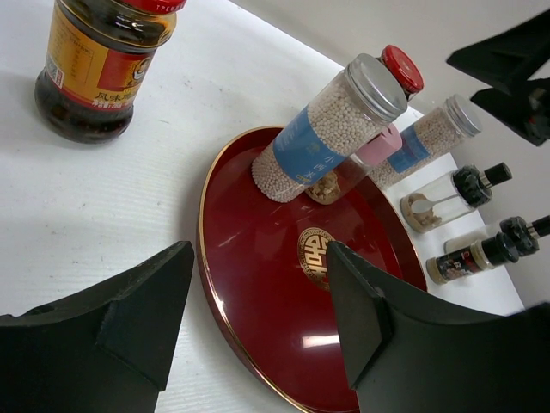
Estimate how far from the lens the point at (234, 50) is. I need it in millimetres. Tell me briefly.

Maybe 436 mm.

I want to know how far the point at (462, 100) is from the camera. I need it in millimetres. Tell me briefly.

Estimated at 420 mm.

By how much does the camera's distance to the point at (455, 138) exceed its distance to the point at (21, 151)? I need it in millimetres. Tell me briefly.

Around 190 mm deeper.

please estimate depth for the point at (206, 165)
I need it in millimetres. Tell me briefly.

The camera is 319 mm from the point at (206, 165).

